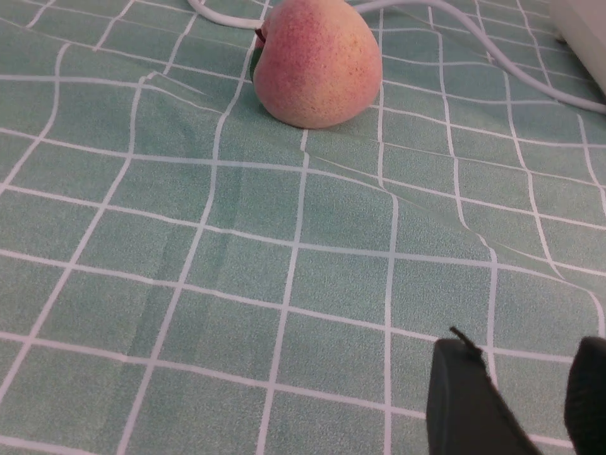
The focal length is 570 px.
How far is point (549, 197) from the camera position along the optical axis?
0.343m

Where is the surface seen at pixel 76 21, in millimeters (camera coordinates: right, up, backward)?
(-147, 134, -374)

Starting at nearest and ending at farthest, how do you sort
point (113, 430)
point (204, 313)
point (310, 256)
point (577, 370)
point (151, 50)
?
1. point (577, 370)
2. point (113, 430)
3. point (204, 313)
4. point (310, 256)
5. point (151, 50)

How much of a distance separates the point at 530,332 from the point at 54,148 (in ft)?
0.793

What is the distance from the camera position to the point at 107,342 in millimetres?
218

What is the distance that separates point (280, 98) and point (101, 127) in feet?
0.319

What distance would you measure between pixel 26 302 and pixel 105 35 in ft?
0.696

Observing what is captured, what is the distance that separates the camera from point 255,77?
0.330 metres

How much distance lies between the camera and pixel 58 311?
223mm

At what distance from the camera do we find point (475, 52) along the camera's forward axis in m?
0.459

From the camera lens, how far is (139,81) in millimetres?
304

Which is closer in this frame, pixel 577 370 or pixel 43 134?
pixel 577 370

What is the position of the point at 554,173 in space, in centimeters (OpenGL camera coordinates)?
(15.9, 3.4, -36.2)

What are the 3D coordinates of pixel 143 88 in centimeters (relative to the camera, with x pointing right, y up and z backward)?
(-8.4, 7.3, -30.1)

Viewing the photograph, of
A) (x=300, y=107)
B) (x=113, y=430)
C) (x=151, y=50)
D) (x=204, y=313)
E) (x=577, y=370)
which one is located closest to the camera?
(x=577, y=370)

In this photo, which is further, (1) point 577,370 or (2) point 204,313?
(2) point 204,313

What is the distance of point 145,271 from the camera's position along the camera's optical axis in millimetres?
244

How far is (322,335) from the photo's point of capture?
239mm

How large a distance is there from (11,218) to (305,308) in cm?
13.3

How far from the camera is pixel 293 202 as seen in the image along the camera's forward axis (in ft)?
0.914

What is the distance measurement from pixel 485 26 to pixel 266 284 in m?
0.369

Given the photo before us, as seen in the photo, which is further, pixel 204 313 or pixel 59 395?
pixel 204 313
